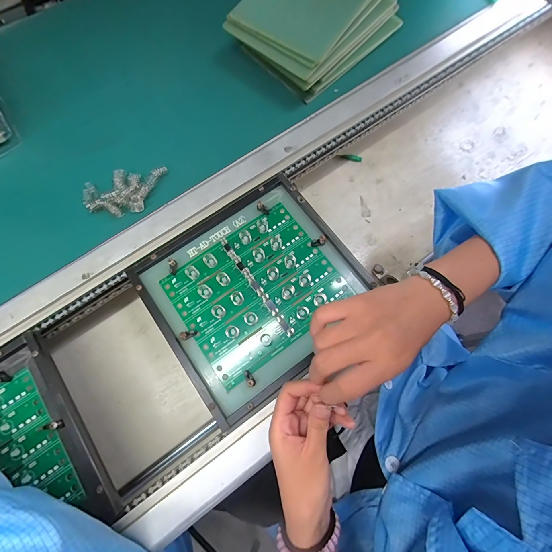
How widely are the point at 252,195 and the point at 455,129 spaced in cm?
44.1

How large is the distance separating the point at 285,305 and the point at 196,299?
113 millimetres

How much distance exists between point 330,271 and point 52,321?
360mm

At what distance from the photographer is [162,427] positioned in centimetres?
41.9

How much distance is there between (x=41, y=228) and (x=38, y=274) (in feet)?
0.230

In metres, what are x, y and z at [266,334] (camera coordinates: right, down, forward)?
(-0.012, 0.071, 0.354)

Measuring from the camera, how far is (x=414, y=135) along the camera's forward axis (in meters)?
0.564

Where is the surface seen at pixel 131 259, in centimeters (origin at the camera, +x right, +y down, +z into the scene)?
(-18.9, -2.1, 37.9)

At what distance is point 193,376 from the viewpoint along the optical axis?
332 millimetres

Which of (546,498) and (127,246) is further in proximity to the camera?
(127,246)

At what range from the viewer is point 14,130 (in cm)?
43.1

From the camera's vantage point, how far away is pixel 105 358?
1.465ft

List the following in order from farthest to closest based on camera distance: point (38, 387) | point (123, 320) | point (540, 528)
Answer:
point (123, 320) → point (38, 387) → point (540, 528)

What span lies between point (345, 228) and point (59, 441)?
485mm

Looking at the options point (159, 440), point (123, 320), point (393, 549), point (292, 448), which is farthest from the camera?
point (123, 320)

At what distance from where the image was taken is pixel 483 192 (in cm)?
33.5

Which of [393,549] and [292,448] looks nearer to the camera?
[292,448]

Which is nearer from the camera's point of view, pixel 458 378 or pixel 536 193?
pixel 536 193

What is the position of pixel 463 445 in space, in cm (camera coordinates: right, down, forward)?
(17.8, 16.1, 27.5)

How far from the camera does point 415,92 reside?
0.472m

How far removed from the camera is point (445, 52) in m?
0.462

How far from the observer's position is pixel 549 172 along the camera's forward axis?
11.84 inches

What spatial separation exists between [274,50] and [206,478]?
0.554m
